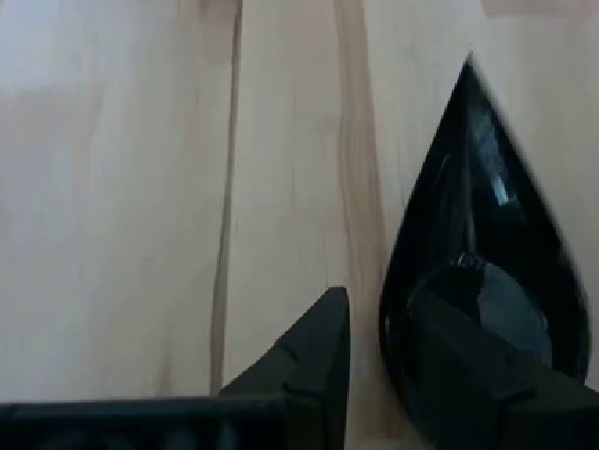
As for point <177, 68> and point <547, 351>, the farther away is point <177, 68>.
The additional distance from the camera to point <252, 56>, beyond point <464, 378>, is 8.6 centimetres.
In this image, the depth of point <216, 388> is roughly 11.2 centimetres.
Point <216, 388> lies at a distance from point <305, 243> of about 4.4 centimetres.
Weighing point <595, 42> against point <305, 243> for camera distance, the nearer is point <305, 243>.
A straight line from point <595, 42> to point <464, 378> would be 14.1 centimetres long.
